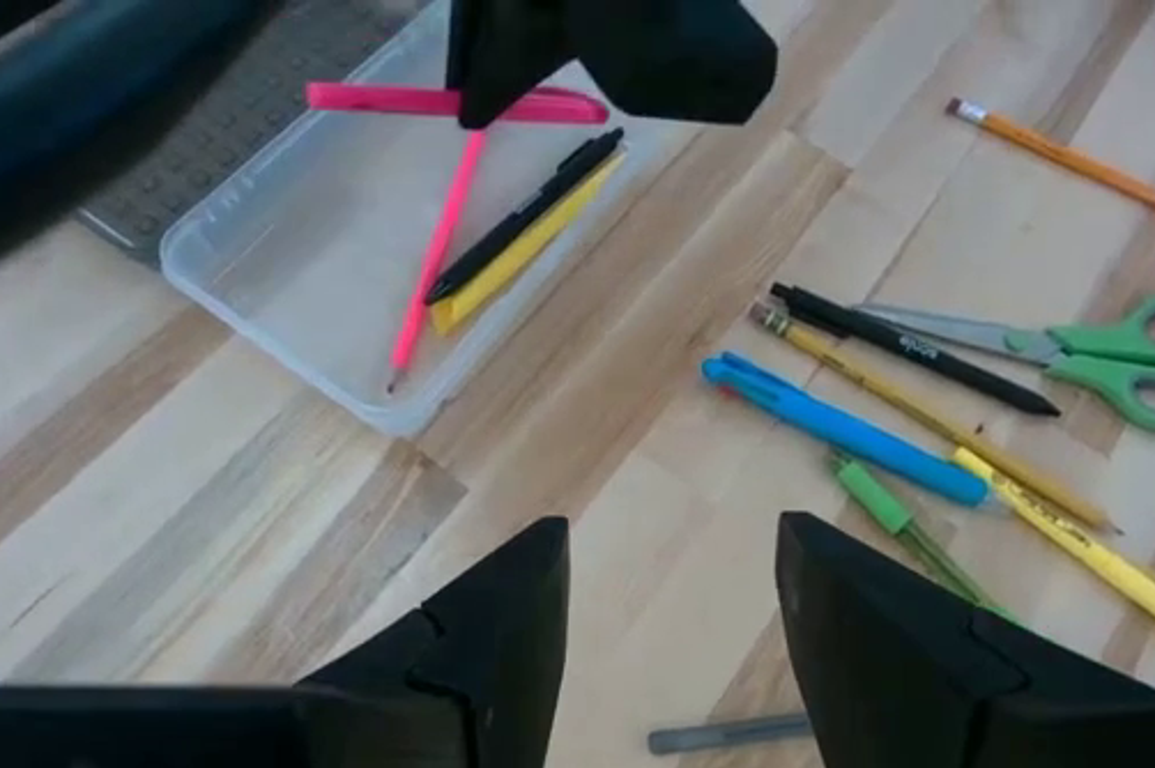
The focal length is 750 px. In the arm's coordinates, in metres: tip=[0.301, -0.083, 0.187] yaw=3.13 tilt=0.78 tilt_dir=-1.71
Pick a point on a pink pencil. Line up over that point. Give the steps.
Pink pencil: at (463, 173)
Spot straight below the gripper: (575, 679)
Offset right in the picture ≈ -0.060 m
Offset up in the picture ≈ 0.230 m
Picture right, in the arm's axes = (cos(yaw), sin(yaw)) = (cos(3.13), sin(3.13)) = (-1.000, 0.012)
Picture up, in the arm's axes = (-sin(yaw), cos(yaw)) = (-0.012, -1.000)
Move = offset right * picture right + offset up * picture up = -0.060 * (-1.000, 0.012) + 0.230 * (-0.012, -1.000) = (0.057, -0.231) m
Target = tip + move = (0.301, -0.083) + (0.057, -0.231) = (0.358, -0.314) m
Length of the move = sqrt(0.057^2 + (-0.231)^2) = 0.238 m
Lined up before moving (within 0.02 m)? 0.238 >= 0.02, so no
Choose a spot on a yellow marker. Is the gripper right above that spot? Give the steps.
Yellow marker: at (1153, 594)
Spot straight below the gripper: (575, 679)
Offset right in the picture ≈ 0.242 m
Offset up in the picture ≈ 0.033 m
Picture right, in the arm's axes = (cos(yaw), sin(yaw)) = (cos(3.13), sin(3.13)) = (-1.000, 0.012)
Picture up, in the arm's axes = (-sin(yaw), cos(yaw)) = (-0.012, -1.000)
Move = offset right * picture right + offset up * picture up = 0.242 * (-1.000, 0.012) + 0.033 * (-0.012, -1.000) = (-0.242, -0.030) m
Target = tip + move = (0.301, -0.083) + (-0.242, -0.030) = (0.059, -0.113) m
Length of the move = sqrt((-0.242)^2 + (-0.030)^2) = 0.244 m
Lined up (within 0.02 m)? 0.244 >= 0.02, so no
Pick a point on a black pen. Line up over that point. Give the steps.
Black pen: at (592, 152)
Spot straight below the gripper: (575, 679)
Offset right in the picture ≈ 0.003 m
Offset up in the picture ≈ 0.249 m
Picture right, in the arm's axes = (cos(yaw), sin(yaw)) = (cos(3.13), sin(3.13)) = (-1.000, 0.012)
Picture up, in the arm's axes = (-sin(yaw), cos(yaw)) = (-0.012, -1.000)
Move = offset right * picture right + offset up * picture up = 0.003 * (-1.000, 0.012) + 0.249 * (-0.012, -1.000) = (-0.006, -0.249) m
Target = tip + move = (0.301, -0.083) + (-0.006, -0.249) = (0.295, -0.332) m
Length of the move = sqrt((-0.006)^2 + (-0.249)^2) = 0.249 m
Lined up before moving (within 0.02 m)? 0.249 >= 0.02, so no
